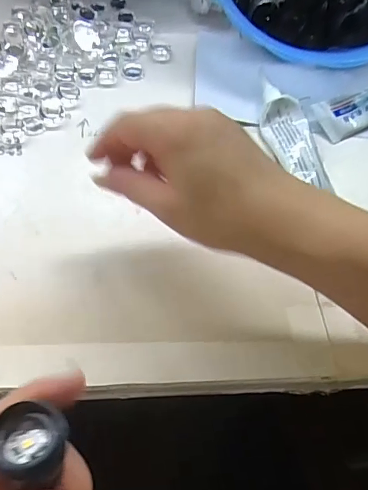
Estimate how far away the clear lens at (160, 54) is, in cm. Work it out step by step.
Edge pixels: (151, 53), (171, 53)
True size ≈ 1.9 cm
Size in the image = 171 - 151 = 20 px
Focal length ≈ 450 px
Distance = focal length * true size / size in the image = 450 * 1.9 / 20 = 42.8 cm
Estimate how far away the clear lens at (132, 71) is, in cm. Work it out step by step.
Edge pixels: (122, 71), (143, 71)
True size ≈ 1.9 cm
Size in the image = 143 - 122 = 21 px
Distance = focal length * true size / size in the image = 450 * 1.9 / 21 = 40.7 cm
